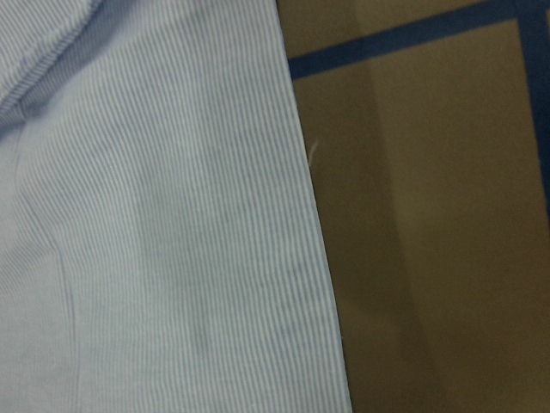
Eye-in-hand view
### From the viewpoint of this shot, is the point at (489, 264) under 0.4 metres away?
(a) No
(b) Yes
b

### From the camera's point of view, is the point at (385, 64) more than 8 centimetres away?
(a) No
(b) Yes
b

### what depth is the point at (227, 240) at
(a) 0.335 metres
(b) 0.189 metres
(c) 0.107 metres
b

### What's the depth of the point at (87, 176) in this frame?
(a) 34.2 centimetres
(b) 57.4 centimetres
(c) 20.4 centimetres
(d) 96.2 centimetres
c

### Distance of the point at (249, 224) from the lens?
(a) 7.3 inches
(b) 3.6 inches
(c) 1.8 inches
a

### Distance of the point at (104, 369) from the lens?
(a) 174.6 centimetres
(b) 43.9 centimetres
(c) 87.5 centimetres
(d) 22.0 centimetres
d

